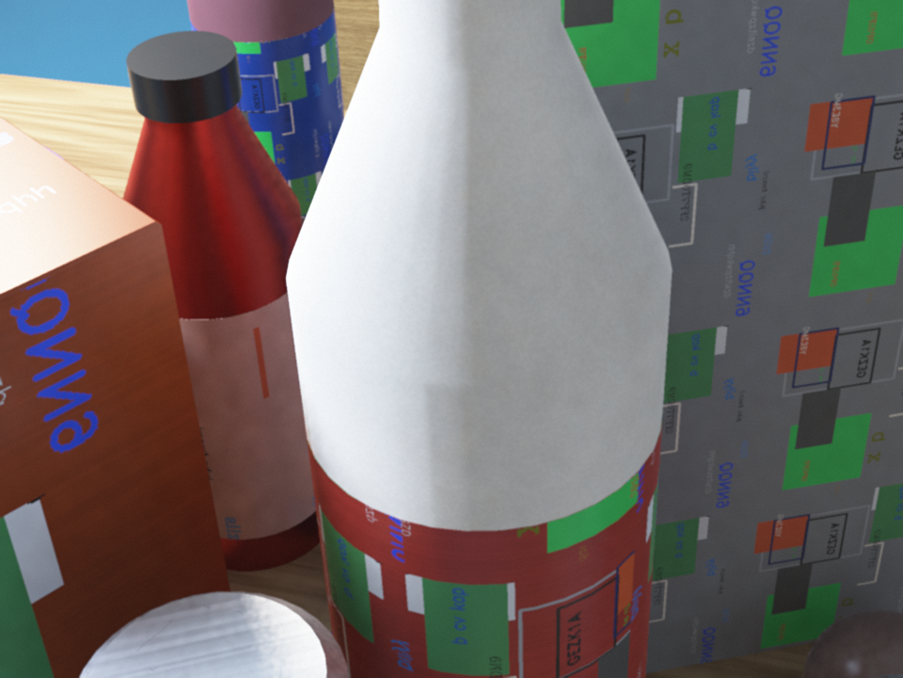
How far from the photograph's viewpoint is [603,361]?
26.2cm

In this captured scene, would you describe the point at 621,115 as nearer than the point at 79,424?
No

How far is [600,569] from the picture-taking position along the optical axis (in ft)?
0.969

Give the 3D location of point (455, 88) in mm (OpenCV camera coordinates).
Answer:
(1, -42, 244)

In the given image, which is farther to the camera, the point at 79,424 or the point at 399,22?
the point at 79,424

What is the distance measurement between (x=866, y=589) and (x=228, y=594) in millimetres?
224

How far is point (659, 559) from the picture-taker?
16.06 inches

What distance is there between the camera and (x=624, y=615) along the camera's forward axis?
31.2 cm

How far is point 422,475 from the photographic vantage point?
0.272 metres

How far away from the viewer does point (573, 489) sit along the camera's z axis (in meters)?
0.277

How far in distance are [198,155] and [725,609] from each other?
7.92 inches

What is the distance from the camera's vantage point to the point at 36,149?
0.311m

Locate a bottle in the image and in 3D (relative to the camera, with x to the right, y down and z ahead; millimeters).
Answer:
[228, 289], at (-64, -14, 411)

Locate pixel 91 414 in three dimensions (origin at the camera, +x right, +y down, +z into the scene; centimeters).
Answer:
(-7.3, 1.5, 29.5)

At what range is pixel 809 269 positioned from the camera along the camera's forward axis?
1.167ft

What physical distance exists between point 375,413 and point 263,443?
0.186 m

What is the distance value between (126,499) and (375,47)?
118 mm

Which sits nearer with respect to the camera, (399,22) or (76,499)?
(399,22)
